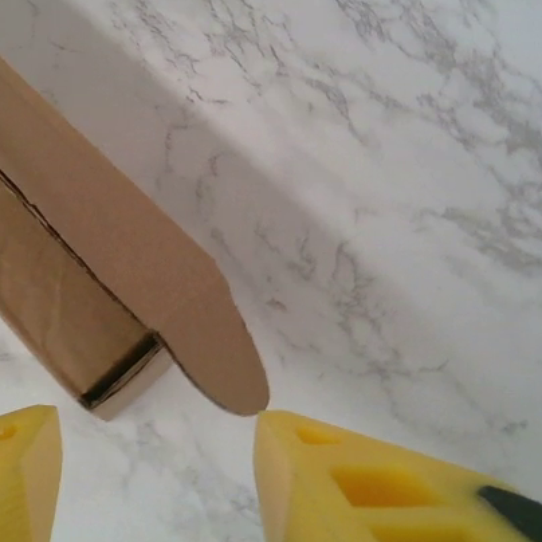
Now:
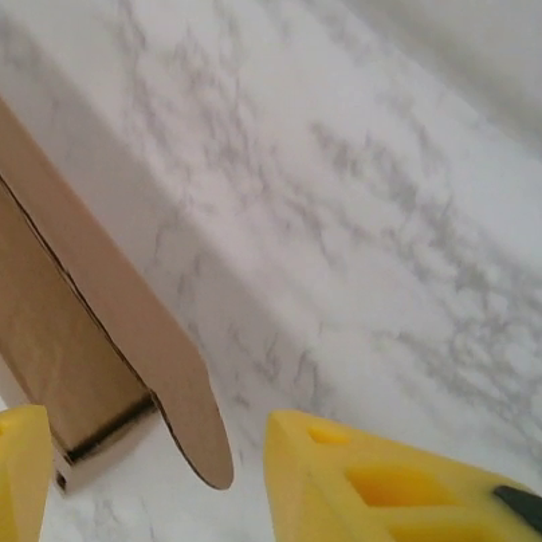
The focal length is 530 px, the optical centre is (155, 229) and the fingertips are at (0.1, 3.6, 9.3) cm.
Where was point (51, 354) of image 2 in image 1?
[48, 291]
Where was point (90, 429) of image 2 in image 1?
[103, 368]
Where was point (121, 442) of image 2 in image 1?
[141, 374]
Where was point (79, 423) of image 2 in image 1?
[89, 363]
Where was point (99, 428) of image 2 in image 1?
[112, 366]
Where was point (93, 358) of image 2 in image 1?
[95, 290]
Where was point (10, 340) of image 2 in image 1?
out of view
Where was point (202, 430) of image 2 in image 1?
[223, 356]
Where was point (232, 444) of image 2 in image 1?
[267, 357]
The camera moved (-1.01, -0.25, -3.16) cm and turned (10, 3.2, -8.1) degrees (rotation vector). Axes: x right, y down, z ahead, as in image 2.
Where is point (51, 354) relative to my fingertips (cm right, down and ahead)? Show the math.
In image 1: (48, 291)
Lens distortion: small
Corrected for the turn = (48, 291) rotated by (-10, -3.2, 8.1) degrees = (-2, 370)
Disparity in x = -2 - 51 = -53 px
Pixels from centre = -2 - 155 = -157 px
Depth = (focal length · move right - pixels from centre · move ahead) / disparity = (530 · (-1.01) - (-157) · (-3.16)) / (-53) = (-535.3 - 496.12) / (-53) = -1031.42 / (-53) = 19.5 cm
Right of the camera = (x - centre x) · depth / focal length = (51 - 155) · 19.5 / 530 = -3.8 cm
Down from the camera = (y - centre y) · depth / focal length = (354 - 229) · 19.5 / 530 = 4.6 cm
From the fingertips = (right, down, depth) - fingertips = (-3.8, 4.6, 19.5) - (0.1, 3.6, 9.3) = (-3.9, 1.0, 10.2) cm
Between the fingers? no
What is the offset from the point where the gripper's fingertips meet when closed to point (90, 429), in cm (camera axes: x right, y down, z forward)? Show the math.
In image 1: (103, 368)
Lens distortion: small
Corrected for the turn = (103, 368) rotated by (-10, -3.2, 8.1) degrees = (41, 462)
Disparity in x = 41 - 90 = -49 px
Pixels from centre = 41 - 155 = -114 px
Depth = (focal length · move right - pixels from centre · move ahead) / disparity = (530 · (-1.01) - (-114) · (-3.16)) / (-49) = (-535.3 - 360.24) / (-49) = -895.54 / (-49) = 18.3 cm
Right of the camera = (x - centre x) · depth / focal length = (90 - 155) · 18.3 / 530 = -2.2 cm
Down from the camera = (y - centre y) · depth / focal length = (429 - 229) · 18.3 / 530 = 6.9 cm
From the fingertips = (right, down, depth) - fingertips = (-2.2, 6.9, 18.3) - (0.1, 3.6, 9.3) = (-2.3, 3.3, 9.0) cm
Between the fingers? no
